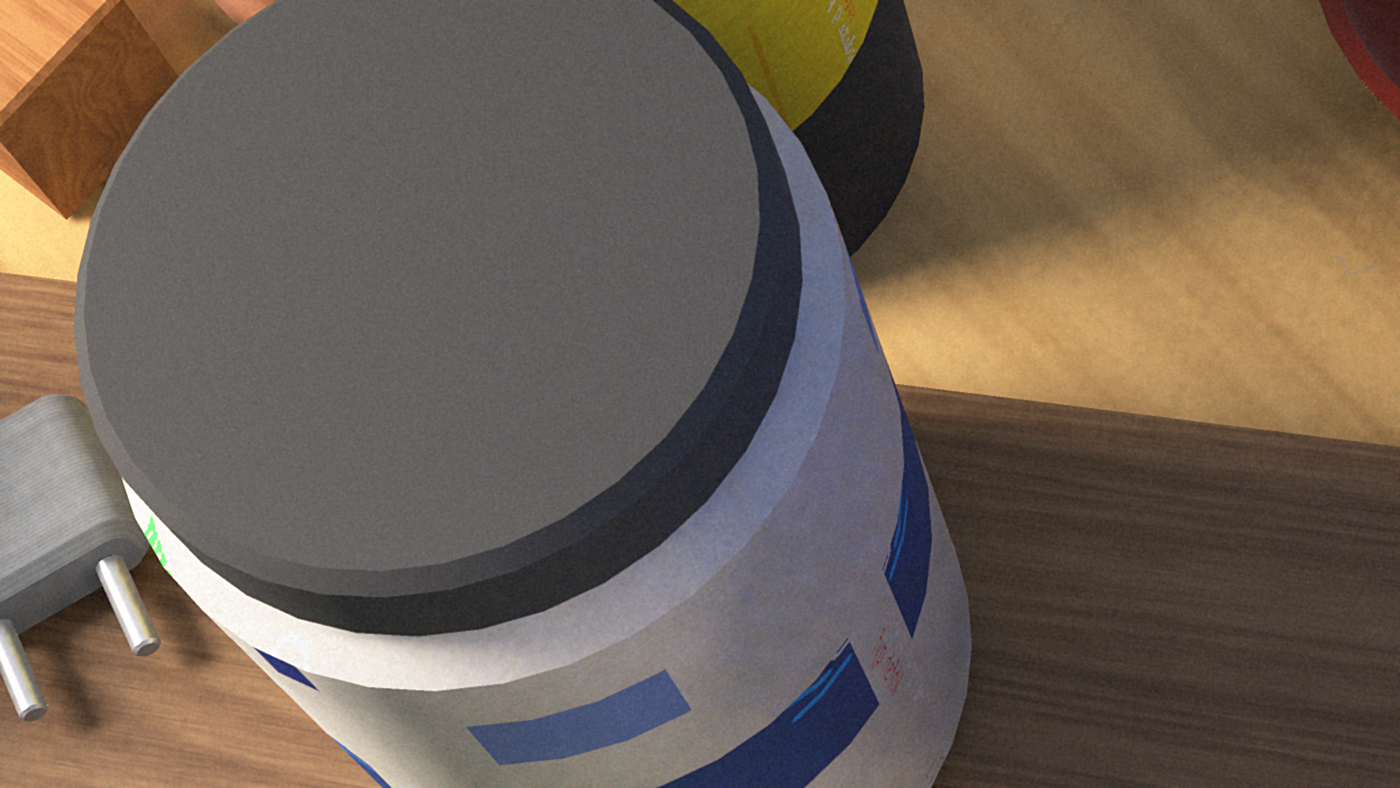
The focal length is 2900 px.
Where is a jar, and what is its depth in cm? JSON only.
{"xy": [522, 404], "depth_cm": 29.0}
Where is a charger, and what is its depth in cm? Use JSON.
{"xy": [62, 535], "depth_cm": 42.8}
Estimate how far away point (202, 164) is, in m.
0.311
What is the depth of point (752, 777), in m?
0.344
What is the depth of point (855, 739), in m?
0.357
